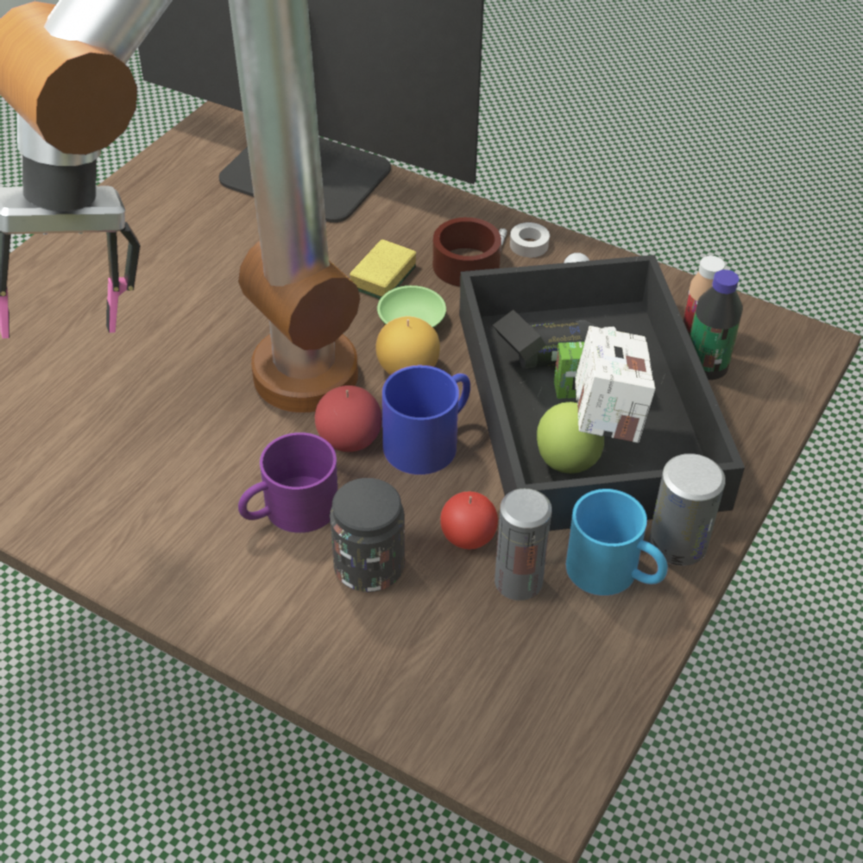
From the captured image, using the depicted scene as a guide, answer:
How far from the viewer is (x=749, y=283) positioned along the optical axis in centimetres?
306.1

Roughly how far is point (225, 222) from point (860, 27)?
265.3 centimetres

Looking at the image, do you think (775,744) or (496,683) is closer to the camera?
(496,683)

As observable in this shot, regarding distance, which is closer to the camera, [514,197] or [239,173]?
[239,173]

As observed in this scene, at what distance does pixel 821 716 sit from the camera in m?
2.275

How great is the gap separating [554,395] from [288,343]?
34.0 cm

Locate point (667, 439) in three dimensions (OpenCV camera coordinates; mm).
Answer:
(288, 10, 1611)

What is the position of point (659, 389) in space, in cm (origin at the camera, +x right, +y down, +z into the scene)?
(28.9, -5.3, 167.0)

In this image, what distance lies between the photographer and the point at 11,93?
3.943 ft

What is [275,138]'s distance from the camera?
1.370m

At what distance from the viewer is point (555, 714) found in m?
1.349

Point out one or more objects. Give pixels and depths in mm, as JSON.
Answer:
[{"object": "box", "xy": [614, 384], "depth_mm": 1452}]

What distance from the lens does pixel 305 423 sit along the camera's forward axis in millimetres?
1626

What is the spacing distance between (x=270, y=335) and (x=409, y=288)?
0.780ft

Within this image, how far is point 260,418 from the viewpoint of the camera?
64.22 inches

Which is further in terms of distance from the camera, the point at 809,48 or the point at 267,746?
the point at 809,48

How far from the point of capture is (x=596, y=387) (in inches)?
57.29

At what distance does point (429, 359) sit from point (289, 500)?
0.286m
